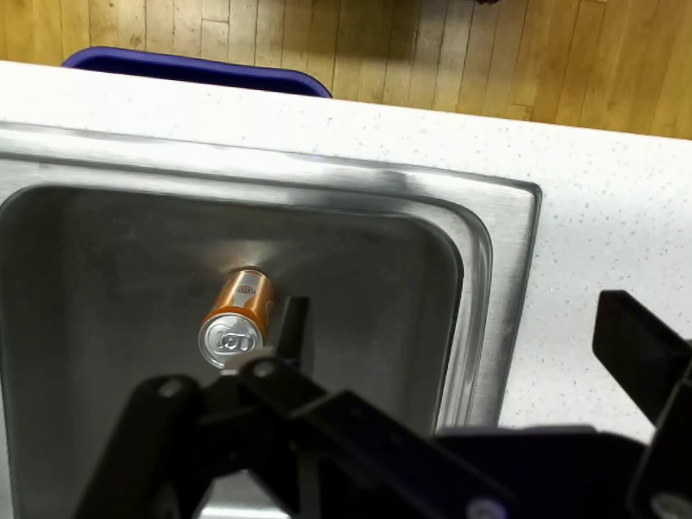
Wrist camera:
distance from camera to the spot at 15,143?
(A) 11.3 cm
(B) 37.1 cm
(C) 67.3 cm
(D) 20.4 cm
(B)
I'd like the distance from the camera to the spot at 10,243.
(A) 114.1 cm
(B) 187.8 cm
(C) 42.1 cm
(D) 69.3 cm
(C)
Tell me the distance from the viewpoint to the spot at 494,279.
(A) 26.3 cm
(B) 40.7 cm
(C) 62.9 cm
(B)
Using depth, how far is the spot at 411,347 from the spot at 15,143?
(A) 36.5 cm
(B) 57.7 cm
(A)
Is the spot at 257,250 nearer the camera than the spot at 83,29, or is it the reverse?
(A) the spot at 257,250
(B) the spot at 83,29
(A)
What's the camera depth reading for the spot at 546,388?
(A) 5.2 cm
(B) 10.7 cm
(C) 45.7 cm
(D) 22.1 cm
(C)
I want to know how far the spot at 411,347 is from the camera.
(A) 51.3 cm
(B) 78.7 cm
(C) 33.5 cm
(A)
